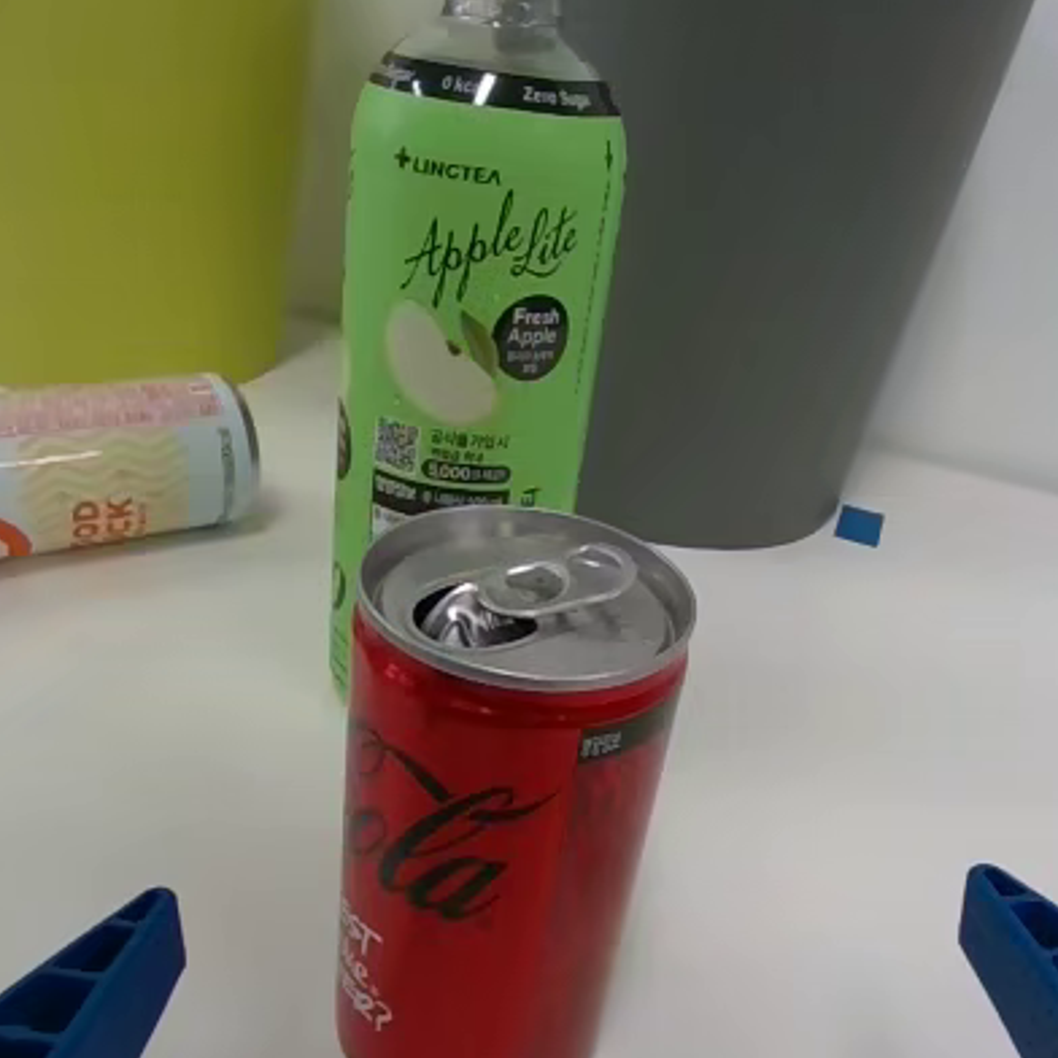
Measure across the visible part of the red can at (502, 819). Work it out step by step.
Actual span ≈ 4.9 cm
Edges: (342, 804), (646, 834)
Span in pixels = √((646 - 342)² + (834 - 804)²) = 305 px
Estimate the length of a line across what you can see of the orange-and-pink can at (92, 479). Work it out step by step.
Actual span ≈ 5.1 cm
Edges: (84, 387), (98, 546)
Span in pixels = √((98 - 84)² + (546 - 387)²) = 160 px
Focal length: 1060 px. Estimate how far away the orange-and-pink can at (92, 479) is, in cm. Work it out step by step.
Distance = focal length × actual span / span in pixels = 1060 × 5.1 / 160 = 33.8 cm
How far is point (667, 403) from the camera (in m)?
0.385
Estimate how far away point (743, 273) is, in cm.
35.7
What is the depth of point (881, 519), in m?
0.469
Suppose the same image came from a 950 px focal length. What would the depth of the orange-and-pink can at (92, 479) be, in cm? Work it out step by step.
Distance = focal length × actual span / span in pixels = 950 × 5.1 / 160 = 30.3 cm
